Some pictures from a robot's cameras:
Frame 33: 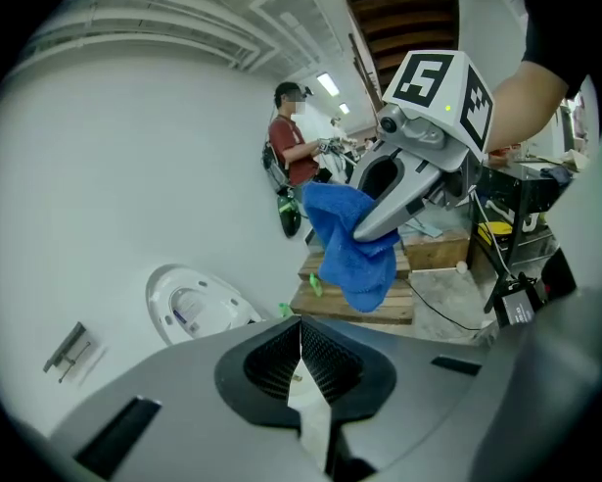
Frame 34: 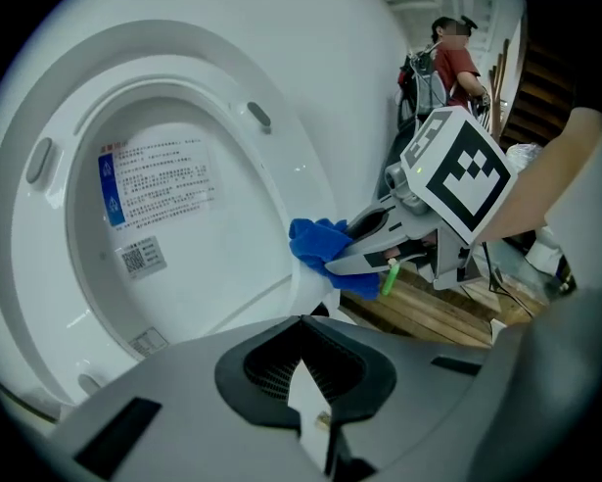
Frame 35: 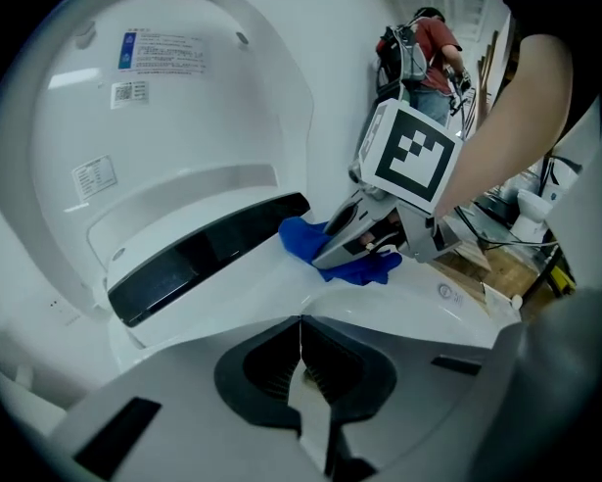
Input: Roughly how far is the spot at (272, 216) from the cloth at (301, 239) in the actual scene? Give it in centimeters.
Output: ~5.5 cm
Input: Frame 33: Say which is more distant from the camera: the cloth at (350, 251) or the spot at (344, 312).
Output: The spot at (344, 312)
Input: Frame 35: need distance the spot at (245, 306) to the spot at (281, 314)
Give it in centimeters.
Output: ~4.2 cm
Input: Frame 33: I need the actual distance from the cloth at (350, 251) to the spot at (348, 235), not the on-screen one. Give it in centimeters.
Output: ~1.8 cm
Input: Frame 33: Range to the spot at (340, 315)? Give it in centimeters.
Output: ~103.0 cm
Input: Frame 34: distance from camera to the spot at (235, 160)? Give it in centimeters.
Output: ~18.9 cm
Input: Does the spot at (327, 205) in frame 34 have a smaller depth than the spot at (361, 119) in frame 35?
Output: Yes
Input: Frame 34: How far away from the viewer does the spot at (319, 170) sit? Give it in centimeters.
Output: ~22.9 cm
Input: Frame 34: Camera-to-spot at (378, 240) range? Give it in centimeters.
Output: ~12.4 cm
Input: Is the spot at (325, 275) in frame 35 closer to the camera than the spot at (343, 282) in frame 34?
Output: No
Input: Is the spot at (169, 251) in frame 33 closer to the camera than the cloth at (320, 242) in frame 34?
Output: No
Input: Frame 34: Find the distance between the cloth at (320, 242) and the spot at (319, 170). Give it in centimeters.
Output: ~13.2 cm
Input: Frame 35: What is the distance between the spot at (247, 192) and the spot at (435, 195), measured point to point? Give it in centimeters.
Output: ~25.1 cm
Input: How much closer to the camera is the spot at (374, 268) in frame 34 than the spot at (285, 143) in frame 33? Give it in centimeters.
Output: 78.8 cm
